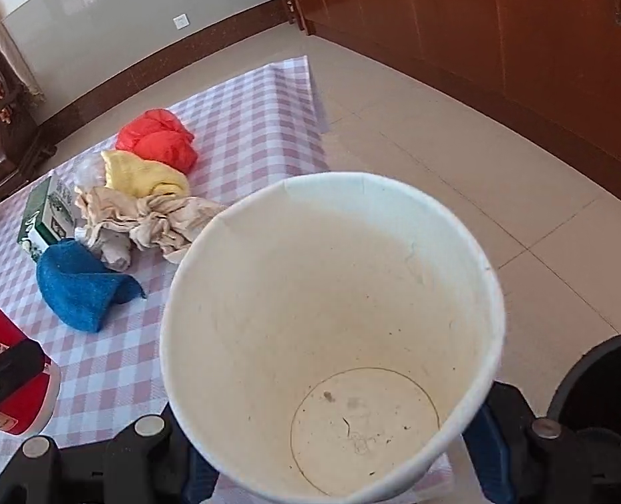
From the lens, the point at (345,424) is about 122 millimeters away.
The point at (260,59) appears at a camera distance of 2051 millimeters.
Straight-line distance, the point at (325,206) to the point at (368,454): 75 millimeters.
The estimated depth of the point at (122,49) from the camera is 2215 millimeters.
The Euclidean distance from the point at (345,424) to the point at (260,59) measures 2240 millimeters.
